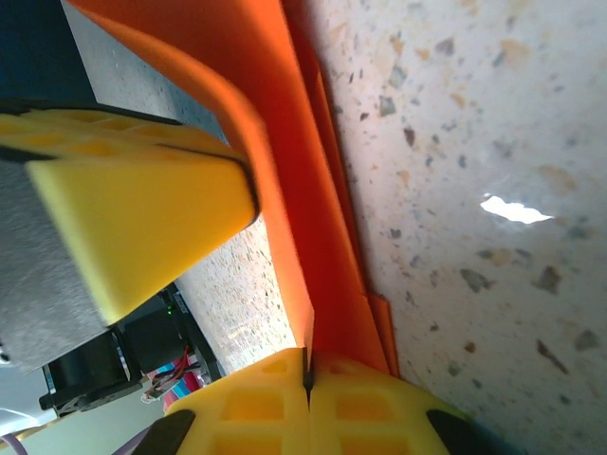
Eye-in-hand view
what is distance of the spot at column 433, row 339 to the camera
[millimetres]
61
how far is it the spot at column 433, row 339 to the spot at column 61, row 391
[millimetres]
403
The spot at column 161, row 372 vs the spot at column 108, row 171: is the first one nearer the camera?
no
